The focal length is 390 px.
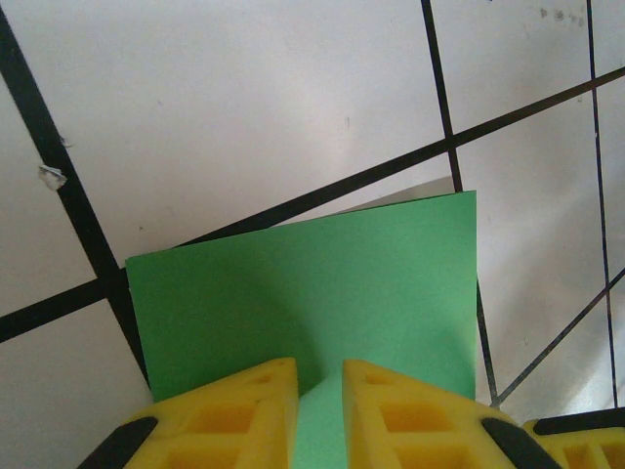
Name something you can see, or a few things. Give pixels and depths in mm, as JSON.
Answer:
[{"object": "flat green sheet", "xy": [322, 274], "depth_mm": 93}]

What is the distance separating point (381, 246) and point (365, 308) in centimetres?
1.7

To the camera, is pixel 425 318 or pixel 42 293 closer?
pixel 42 293

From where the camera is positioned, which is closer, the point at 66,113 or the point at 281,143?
the point at 66,113

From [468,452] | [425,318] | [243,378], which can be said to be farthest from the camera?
[425,318]

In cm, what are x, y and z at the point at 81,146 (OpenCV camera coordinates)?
(-4.0, -1.6, 6.6)

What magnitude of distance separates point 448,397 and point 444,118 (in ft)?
0.264

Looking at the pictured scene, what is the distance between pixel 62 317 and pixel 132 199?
2.4 centimetres

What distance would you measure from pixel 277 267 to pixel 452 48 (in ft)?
0.281

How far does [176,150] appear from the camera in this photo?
0.246ft

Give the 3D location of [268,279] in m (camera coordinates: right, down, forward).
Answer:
(-0.009, 0.010, 0.086)

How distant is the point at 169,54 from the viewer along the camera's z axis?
7.3 centimetres

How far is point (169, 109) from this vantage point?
74 millimetres

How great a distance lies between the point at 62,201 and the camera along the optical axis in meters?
0.066

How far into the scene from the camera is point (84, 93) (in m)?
0.066

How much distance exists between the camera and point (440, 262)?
11.5 cm

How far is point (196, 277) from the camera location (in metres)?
0.078

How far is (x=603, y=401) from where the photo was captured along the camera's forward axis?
203mm
